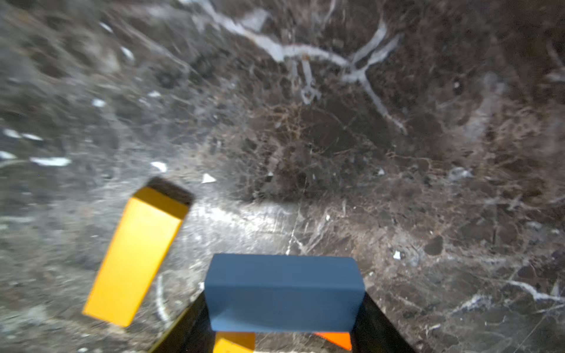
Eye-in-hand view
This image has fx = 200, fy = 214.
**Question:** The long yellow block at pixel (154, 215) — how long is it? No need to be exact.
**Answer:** 90 millimetres

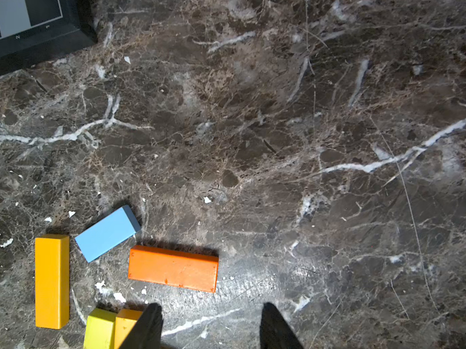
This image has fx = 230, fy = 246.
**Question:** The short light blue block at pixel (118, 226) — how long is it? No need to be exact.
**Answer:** 63 millimetres

